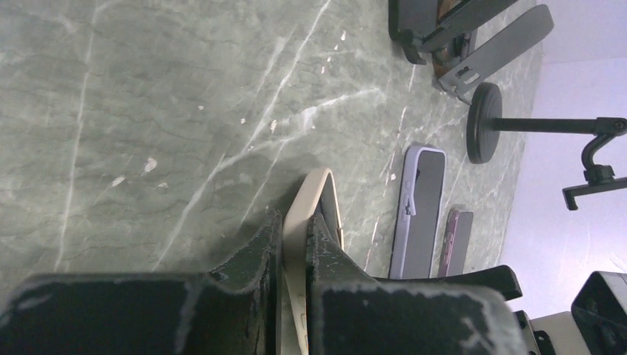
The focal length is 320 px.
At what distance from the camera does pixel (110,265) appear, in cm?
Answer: It's roughly 12.3 cm from the lens.
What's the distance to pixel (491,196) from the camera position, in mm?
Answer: Maybe 569 mm.
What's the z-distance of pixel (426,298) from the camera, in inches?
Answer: It's about 1.3 in away.
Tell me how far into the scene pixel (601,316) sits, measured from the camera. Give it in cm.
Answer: The depth is 17.2 cm.
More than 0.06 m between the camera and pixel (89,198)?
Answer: Yes.
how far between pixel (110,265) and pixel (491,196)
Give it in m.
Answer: Roughly 0.597 m in a straight line.
